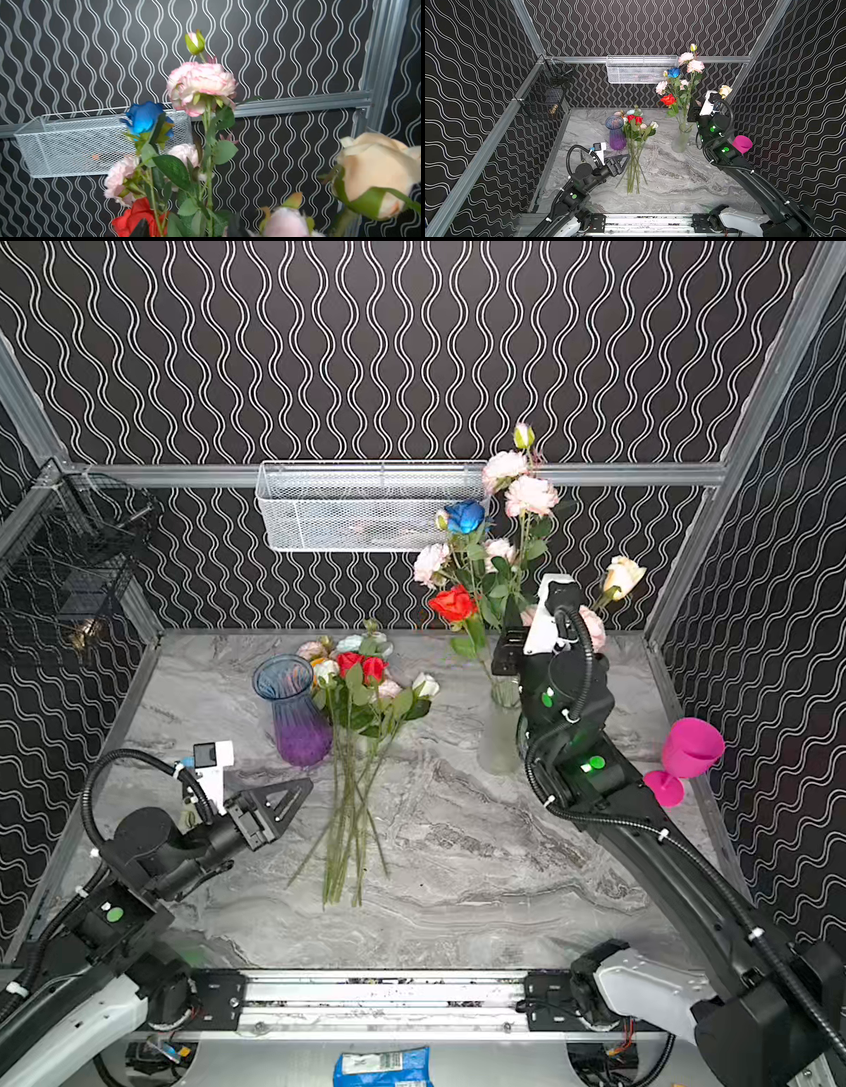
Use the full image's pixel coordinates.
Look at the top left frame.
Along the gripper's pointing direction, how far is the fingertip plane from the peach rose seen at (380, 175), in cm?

The peach rose seen at (380, 175): 3.2 centimetres.

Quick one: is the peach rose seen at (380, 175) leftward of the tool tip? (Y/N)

N

